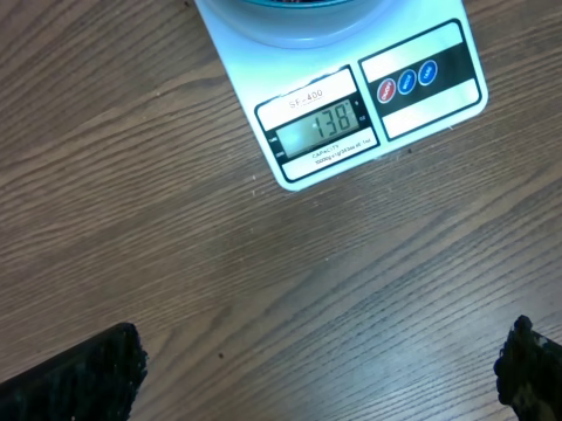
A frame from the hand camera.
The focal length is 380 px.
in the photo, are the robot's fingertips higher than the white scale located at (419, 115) No.
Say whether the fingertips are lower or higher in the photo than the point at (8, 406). The fingertips are higher in the photo.
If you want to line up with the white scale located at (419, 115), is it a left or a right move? Right, that's it.
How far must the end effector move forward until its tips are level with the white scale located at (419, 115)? The white scale located at (419, 115): 0.186 m.
